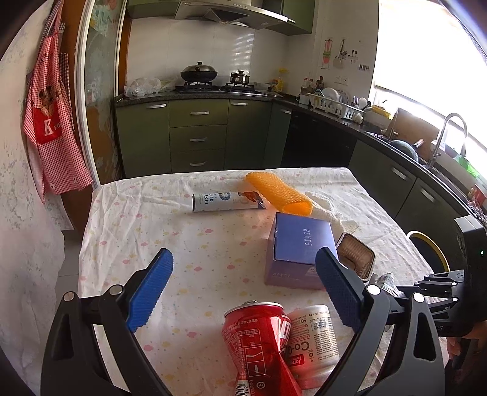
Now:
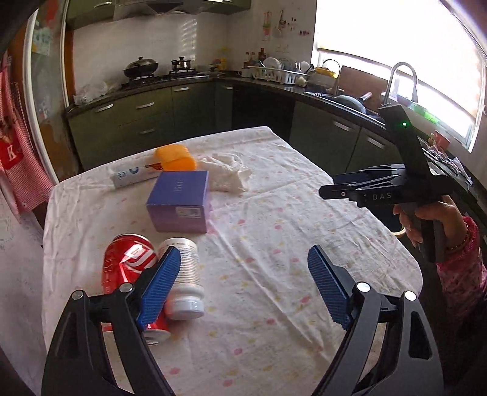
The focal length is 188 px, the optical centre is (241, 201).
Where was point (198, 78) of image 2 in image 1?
[256, 95]
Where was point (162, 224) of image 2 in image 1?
[280, 278]
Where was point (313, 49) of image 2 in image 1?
[371, 86]
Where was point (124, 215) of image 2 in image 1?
[215, 253]
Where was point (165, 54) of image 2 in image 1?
[221, 64]
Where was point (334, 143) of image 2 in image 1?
[388, 189]
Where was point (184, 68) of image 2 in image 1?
[242, 82]
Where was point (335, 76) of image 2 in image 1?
[390, 118]
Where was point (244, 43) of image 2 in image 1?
[303, 67]
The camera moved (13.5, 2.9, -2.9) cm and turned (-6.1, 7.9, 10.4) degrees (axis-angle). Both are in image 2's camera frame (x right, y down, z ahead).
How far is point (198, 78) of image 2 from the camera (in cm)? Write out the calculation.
In image 1: (256, 95)
Lens distortion: too large to triangulate
Estimated depth ≈ 128.8 cm
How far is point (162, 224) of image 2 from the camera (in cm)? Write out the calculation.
In image 1: (280, 278)
Lens distortion: too large to triangulate
Estimated depth ≈ 23.7 cm
